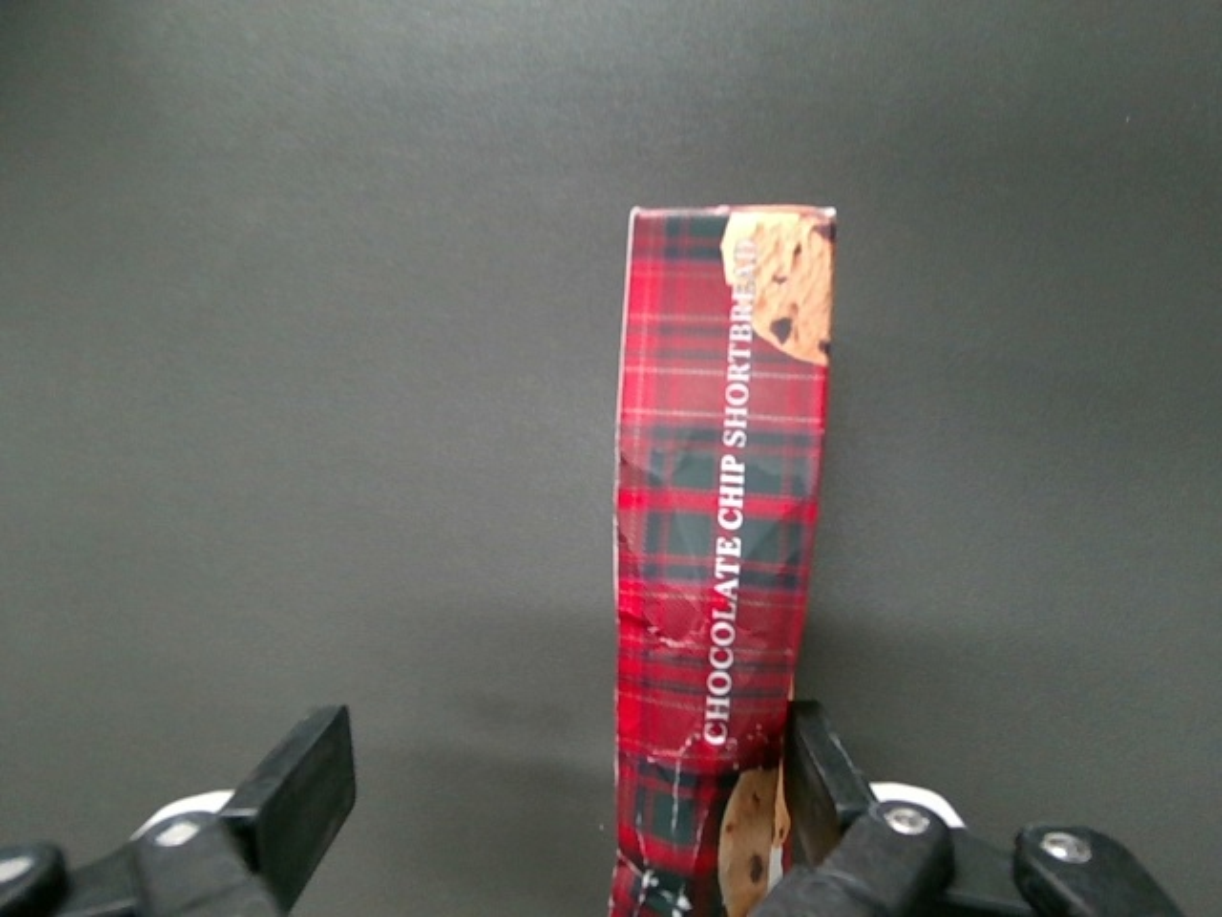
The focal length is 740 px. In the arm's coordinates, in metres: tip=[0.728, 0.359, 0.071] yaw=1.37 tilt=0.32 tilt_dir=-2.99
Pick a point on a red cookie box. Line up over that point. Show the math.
Red cookie box: at (722, 574)
Where the gripper would land: (584, 682)
Gap right in the picture ≈ 0.035 m
Gap up in the picture ≈ 0.029 m
Picture right, in the arm's axes = (cos(yaw), sin(yaw)) = (cos(1.37), sin(1.37)) = (0.199, 0.980)
Picture up, in the arm's axes = (-sin(yaw), cos(yaw)) = (-0.980, 0.199)
Move = gap right × picture right + gap up × picture up = 0.035 × (0.199, 0.980) + 0.029 × (-0.980, 0.199) = (-0.021, 0.040) m
New position = tip + move = (0.728, 0.359) + (-0.021, 0.040) = (0.707, 0.399) m
Distance to move = √((-0.021)² + 0.040²) = 0.045 m
Lined up before moving (within 0.02 m)? 0.045 ≥ 0.02, so no
